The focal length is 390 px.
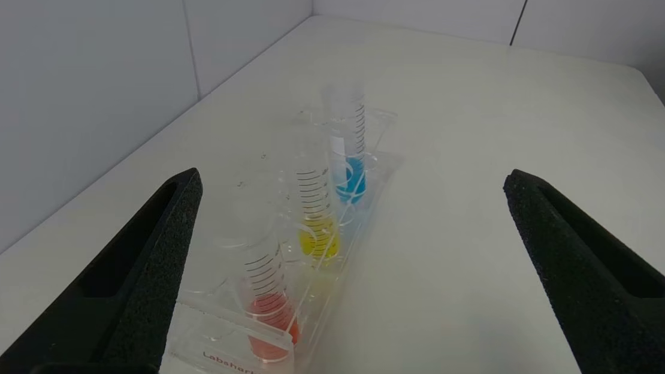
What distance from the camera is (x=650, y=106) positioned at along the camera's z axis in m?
0.56

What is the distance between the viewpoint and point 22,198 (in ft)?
1.00

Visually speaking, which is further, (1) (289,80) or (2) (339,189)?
(1) (289,80)

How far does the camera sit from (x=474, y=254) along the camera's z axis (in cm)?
33.0

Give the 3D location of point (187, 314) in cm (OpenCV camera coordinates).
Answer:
(-10.0, 8.8, 26.2)

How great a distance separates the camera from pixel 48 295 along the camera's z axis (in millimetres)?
274

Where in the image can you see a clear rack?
(224, 353)

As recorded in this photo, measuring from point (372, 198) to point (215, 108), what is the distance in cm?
24.1

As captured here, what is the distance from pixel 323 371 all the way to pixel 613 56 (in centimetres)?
71.7

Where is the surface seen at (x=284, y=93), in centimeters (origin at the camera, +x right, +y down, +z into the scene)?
(-6.5, -12.7, 52.6)

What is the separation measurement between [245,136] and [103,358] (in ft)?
1.30

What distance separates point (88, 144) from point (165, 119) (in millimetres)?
108

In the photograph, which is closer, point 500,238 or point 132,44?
point 500,238

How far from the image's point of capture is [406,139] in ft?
1.50

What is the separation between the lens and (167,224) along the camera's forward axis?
0.300 feet

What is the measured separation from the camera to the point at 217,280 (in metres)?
0.29

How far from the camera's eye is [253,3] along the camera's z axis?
56.6cm

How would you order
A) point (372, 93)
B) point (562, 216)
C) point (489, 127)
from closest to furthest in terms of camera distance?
point (562, 216), point (489, 127), point (372, 93)
